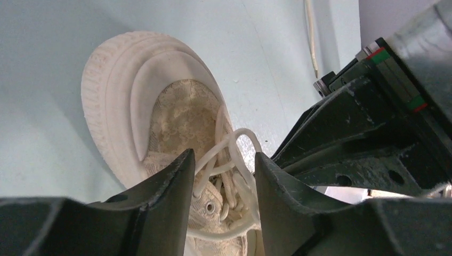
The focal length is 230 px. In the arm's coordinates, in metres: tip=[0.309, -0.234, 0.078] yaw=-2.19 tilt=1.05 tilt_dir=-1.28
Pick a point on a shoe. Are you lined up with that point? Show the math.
Shoe: pixel (154, 109)
Where the gripper would land if lowered straight down: (206, 151)
Offset right in the image ≈ -0.035 m
Offset up in the image ≈ 0.030 m
Image right, in the arm's axes = (cos(yaw), sin(yaw)) = (cos(-2.19), sin(-2.19)) = (-0.580, -0.814)
Image up, in the arm's axes = (-sin(yaw), cos(yaw)) = (0.814, -0.580)
Move = offset right · image right + offset up · image up = -0.035 · (-0.580, -0.814) + 0.030 · (0.814, -0.580) = (0.045, 0.011) m
Target = tip + move = (0.309, -0.234) + (0.045, 0.011) = (0.354, -0.223) m
Distance to move = √(0.045² + 0.011²) = 0.046 m
Lined up (within 0.02 m)? 0.046 ≥ 0.02, so no
